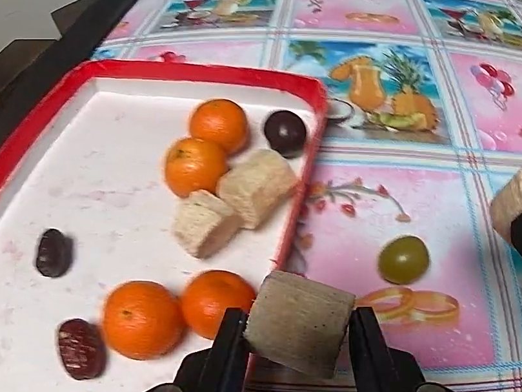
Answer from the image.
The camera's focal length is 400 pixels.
Would light from a torch held at the green fruit seen at x=405, y=257 have to travel right or left across the picture to reach the pale cane chunk seen at x=254, y=187?
left
Suppose the redder date seen at x=82, y=350 stays put and the pale cane chunk seen at x=254, y=187 gets nudged toward it. Seen from the camera, does the pale cane chunk seen at x=254, y=187 slide left or right?
left
If an object at the centre and the redder date seen at x=82, y=350 were listed from left to right, would the redder date seen at x=82, y=350 be listed after or before the centre object?
before
Cropping slivers off the image's upper edge, which object is lost sooner, the green fruit seen at x=405, y=257 or the pale cane chunk seen at x=254, y=187?
the pale cane chunk
